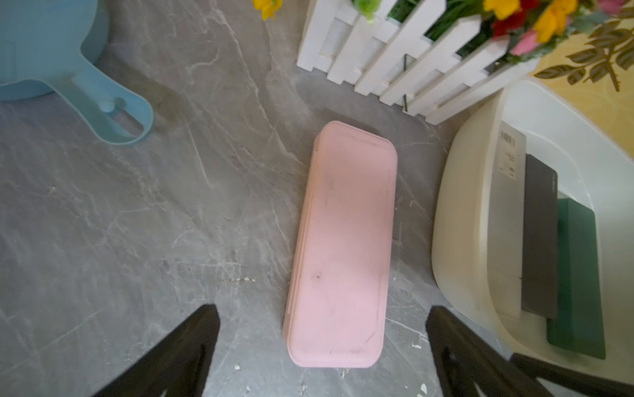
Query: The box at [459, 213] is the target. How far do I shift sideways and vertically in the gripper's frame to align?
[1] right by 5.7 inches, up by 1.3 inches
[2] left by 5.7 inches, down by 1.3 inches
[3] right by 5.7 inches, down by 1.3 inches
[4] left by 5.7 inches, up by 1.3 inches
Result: [3]
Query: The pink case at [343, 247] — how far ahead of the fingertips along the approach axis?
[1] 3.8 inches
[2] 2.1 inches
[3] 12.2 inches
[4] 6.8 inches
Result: [1]
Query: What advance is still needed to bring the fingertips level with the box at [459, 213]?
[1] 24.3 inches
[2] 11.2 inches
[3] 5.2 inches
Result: [3]
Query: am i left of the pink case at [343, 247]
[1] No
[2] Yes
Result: [2]
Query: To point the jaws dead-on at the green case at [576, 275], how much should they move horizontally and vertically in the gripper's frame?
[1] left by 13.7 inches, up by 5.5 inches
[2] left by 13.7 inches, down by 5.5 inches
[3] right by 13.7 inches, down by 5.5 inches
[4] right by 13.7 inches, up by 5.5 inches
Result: [3]
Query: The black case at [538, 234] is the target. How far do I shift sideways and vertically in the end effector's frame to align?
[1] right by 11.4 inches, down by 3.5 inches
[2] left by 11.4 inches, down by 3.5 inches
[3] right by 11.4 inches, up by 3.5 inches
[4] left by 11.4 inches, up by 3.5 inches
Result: [1]
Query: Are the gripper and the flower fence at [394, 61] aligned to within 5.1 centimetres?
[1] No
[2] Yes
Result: [1]
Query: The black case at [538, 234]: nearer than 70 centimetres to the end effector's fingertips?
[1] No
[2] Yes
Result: [2]
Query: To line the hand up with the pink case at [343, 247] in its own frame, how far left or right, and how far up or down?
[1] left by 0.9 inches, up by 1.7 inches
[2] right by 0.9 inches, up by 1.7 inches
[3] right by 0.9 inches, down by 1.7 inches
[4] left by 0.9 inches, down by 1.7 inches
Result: [3]
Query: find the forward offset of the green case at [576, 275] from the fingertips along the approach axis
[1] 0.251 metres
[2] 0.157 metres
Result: [2]
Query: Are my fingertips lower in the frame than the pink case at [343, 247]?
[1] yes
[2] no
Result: [1]
